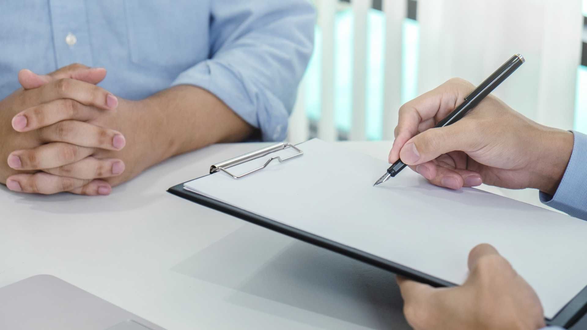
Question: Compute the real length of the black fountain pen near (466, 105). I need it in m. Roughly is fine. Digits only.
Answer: 0.15

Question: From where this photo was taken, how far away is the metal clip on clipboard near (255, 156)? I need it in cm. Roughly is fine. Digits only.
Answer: 57

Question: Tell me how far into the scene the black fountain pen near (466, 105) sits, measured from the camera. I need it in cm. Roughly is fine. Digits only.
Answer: 58

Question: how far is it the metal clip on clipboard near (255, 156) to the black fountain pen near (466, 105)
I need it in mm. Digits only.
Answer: 164

